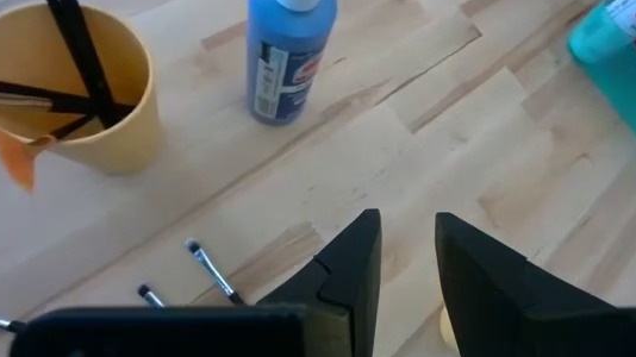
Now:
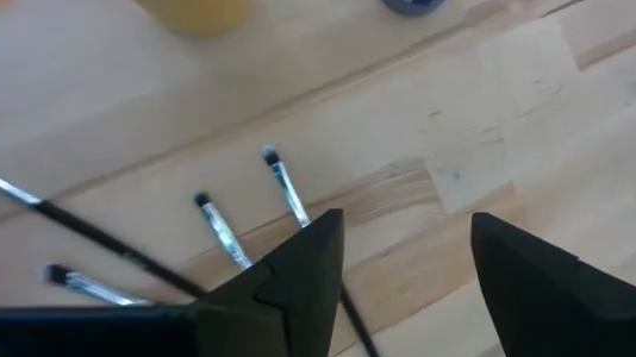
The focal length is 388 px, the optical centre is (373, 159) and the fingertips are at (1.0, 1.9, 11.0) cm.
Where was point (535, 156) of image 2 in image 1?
[394, 200]
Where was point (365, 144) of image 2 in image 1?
[263, 222]
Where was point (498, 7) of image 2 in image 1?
[343, 105]
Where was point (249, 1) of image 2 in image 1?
[158, 144]
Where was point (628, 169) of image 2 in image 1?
[465, 194]
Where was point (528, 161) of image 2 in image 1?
[389, 205]
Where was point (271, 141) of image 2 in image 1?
[191, 235]
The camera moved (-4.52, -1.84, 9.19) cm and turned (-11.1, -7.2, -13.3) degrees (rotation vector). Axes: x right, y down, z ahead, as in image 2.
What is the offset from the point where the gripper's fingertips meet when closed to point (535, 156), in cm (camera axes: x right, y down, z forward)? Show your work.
Same point in image 1: (394, 200)
Lens distortion: small
Without the rotation = (394, 200) rotated by (11.1, 7.2, 13.3) degrees = (442, 135)
Parallax in x = 442 - 535 = -93 px
Pixels from centre = 442 - 373 = 69 px
Depth = (focal length * move right - pixels from centre * move ahead) / parallax = (388 * (-4.52) - 69 * 9.19) / (-93) = (-1753.76 - 634.11) / (-93) = -2387.87 / (-93) = 25.7 cm
Right of the camera = (x - centre x) * depth / focal length = (535 - 373) * 25.7 / 388 = 10.7 cm
Down from the camera = (y - centre y) * depth / focal length = (156 - 159) * 25.7 / 388 = -0.2 cm
Offset = (right, down, depth) - fingertips = (10.7, -0.2, 25.7) - (1.0, 1.9, 11.0) = (9.7, -2.1, 14.7) cm
Would the fingertips close on that exact spot? no
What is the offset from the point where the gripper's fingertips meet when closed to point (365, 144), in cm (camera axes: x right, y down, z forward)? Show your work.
Same point in image 1: (263, 222)
Lens distortion: small
Without the rotation = (263, 222) rotated by (11.1, 7.2, 13.3) degrees = (312, 126)
Parallax in x = 312 - 365 = -53 px
Pixels from centre = 312 - 373 = -61 px
Depth = (focal length * move right - pixels from centre * move ahead) / parallax = (388 * (-4.52) - (-61) * 9.19) / (-53) = (-1753.76 - (-560.59)) / (-53) = -1193.17 / (-53) = 22.5 cm
Right of the camera = (x - centre x) * depth / focal length = (365 - 373) * 22.5 / 388 = -0.5 cm
Down from the camera = (y - centre y) * depth / focal length = (144 - 159) * 22.5 / 388 = -0.9 cm
Offset = (right, down, depth) - fingertips = (-0.5, -0.9, 22.5) - (1.0, 1.9, 11.0) = (-1.5, -2.8, 11.5) cm
Would the fingertips close on that exact spot? no
